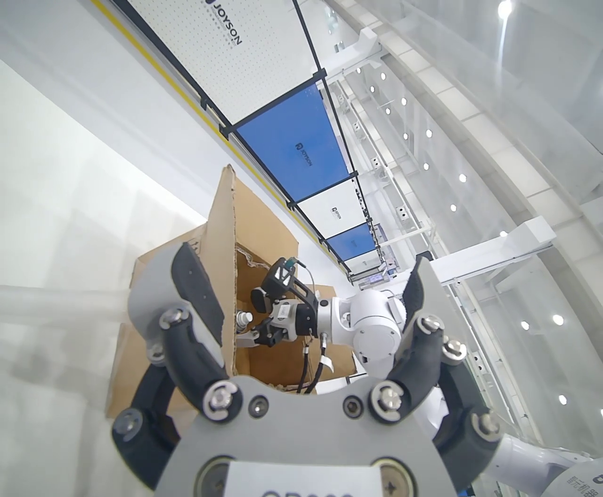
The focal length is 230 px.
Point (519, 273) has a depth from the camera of 4.69 m.
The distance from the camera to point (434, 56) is 4.87 m.
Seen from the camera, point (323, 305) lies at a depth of 0.38 m.
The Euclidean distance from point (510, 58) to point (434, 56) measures 1.98 m.
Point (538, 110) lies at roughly 3.39 m from the camera.
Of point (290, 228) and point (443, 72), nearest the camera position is point (290, 228).
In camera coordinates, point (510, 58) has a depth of 3.39 m.
